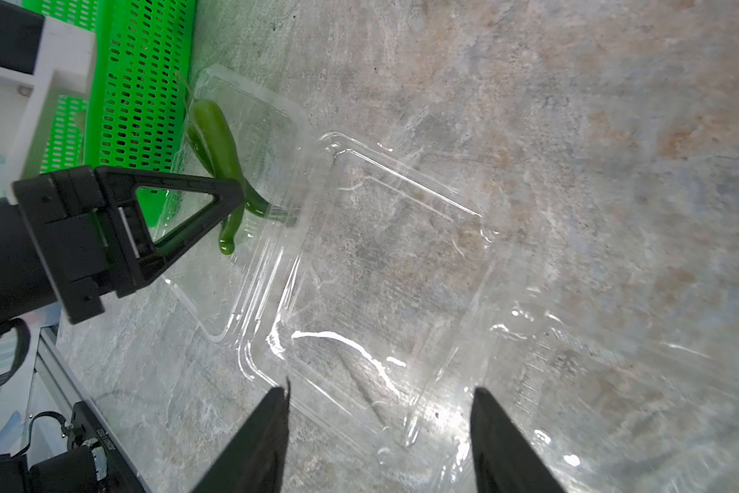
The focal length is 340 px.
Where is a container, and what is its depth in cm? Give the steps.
Location: (343, 298)
Edge pixels: (267, 384), (384, 151)
Size in pixels = sqrt((384 - 267)**2 + (384 - 151)**2) = 261 px
Actual size ~ 20.9 cm
Depth = focal length * actual size / size in pixels = 340 * 20.9 / 261 = 27.2 cm
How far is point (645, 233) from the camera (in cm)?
16.6
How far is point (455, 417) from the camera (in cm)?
20.9
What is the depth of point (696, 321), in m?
0.15
